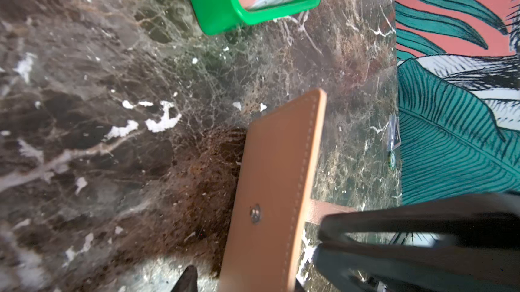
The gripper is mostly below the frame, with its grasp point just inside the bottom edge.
How far must I translate sideways so my jaws align with the green tray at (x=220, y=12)?
=> Left by 0.008 meters.
Would the hand remain short of the green tray following a 0.1 meters forward move along its axis? Write 1 for yes and 0 for no.
=> 0
